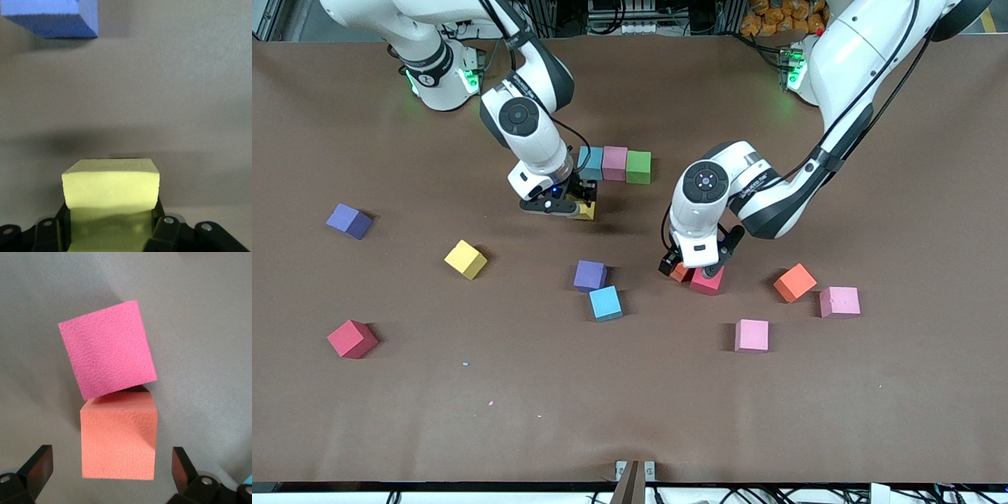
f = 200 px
Vertical offset of the orange foam cube at (118, 441) w.r.t. gripper axis, tool frame. Report lengths in millimetres.
Up by 15 mm.
How far must the arm move sideways so the gripper is aligned with the orange foam cube at (118, 441) (millimetres)?
Right by 5 mm.
I'd like the distance from the camera to the orange foam cube at (118, 441). Report lengths in millimetres.
159 mm.
